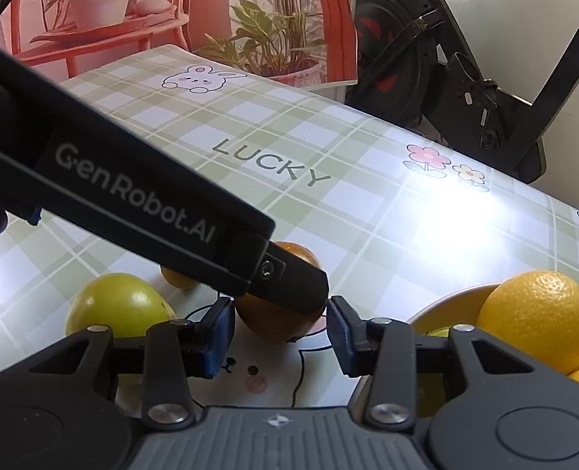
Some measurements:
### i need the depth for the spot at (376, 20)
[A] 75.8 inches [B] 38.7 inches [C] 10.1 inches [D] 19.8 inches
[B] 38.7 inches

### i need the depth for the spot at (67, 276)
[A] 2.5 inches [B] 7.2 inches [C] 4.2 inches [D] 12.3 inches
[B] 7.2 inches

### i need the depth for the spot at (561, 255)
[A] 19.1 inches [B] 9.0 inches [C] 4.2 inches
[B] 9.0 inches

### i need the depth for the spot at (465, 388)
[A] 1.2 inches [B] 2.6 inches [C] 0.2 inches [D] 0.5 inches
[B] 2.6 inches

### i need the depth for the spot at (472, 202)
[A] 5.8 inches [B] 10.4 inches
[B] 10.4 inches

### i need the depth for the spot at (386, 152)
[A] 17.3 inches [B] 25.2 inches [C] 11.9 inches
[C] 11.9 inches

